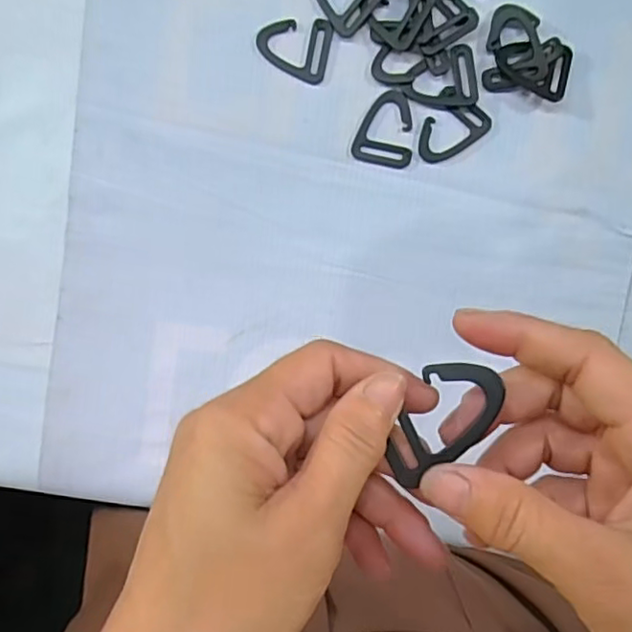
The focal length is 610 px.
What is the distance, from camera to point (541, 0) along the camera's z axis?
14.00 inches

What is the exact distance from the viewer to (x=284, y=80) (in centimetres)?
37.3

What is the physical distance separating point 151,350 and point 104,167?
0.392ft

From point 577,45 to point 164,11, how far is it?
9.76 inches

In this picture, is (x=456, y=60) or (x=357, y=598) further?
(x=456, y=60)

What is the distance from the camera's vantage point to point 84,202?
387mm

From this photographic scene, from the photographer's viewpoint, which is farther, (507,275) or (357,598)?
(507,275)

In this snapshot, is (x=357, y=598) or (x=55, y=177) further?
(x=55, y=177)

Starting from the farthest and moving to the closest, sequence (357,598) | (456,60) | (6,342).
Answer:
(6,342)
(456,60)
(357,598)

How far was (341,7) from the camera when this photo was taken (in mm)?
364

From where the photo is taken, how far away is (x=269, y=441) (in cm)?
17.7

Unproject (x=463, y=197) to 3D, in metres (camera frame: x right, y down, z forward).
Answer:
(0.091, -0.073, 0.376)

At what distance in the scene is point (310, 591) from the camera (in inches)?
6.40

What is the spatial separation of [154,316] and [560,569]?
11.44 inches

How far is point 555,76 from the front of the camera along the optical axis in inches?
14.13

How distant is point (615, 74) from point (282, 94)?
0.649 feet

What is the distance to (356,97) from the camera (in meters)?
0.370

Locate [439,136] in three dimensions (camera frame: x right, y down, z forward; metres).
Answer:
(0.075, -0.109, 0.371)

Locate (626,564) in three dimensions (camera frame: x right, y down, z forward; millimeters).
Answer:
(80, 64, 158)

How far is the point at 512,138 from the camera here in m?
0.369

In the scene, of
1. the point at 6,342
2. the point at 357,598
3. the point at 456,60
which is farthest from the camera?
the point at 6,342

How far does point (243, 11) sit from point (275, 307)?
0.181 m

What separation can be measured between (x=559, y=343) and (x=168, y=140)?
0.282m
